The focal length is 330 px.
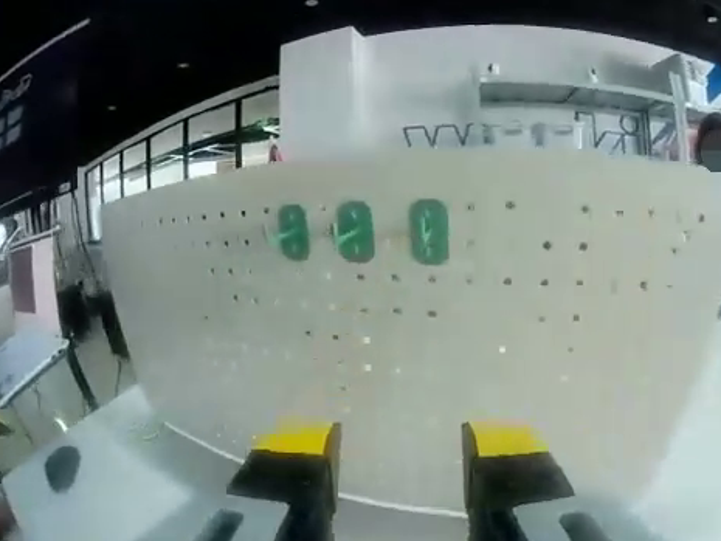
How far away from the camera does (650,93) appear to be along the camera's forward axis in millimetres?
1272

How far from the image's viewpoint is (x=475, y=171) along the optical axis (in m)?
0.191

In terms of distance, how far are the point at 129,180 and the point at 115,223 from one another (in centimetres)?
596.0

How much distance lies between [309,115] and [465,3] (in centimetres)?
161.0

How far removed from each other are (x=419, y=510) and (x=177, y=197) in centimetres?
42.2

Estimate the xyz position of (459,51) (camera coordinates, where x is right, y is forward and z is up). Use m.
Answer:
(0.768, 2.177, 1.811)

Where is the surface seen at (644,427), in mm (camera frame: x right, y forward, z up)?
(248, 184, -144)

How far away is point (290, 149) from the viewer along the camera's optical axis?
2.693 meters

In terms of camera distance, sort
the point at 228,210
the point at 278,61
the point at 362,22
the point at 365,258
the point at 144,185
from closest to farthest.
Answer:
1. the point at 365,258
2. the point at 228,210
3. the point at 362,22
4. the point at 278,61
5. the point at 144,185

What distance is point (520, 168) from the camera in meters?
0.181

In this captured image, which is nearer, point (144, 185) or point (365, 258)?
point (365, 258)

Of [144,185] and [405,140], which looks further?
[144,185]

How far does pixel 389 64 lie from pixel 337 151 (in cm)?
91.3

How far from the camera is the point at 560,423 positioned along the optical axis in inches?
8.37

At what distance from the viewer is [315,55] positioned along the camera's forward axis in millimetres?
2424

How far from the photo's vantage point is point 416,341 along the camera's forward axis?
0.775 feet

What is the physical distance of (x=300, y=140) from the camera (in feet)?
8.670

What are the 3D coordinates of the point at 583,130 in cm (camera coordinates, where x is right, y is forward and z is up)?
(173.6, 198.2, 112.1)

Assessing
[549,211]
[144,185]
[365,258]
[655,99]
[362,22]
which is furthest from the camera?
[144,185]

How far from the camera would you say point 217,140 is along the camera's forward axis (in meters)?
3.811

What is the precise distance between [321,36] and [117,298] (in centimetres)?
288.5

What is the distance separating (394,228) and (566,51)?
2.877m

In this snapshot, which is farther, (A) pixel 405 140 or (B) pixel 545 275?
(A) pixel 405 140
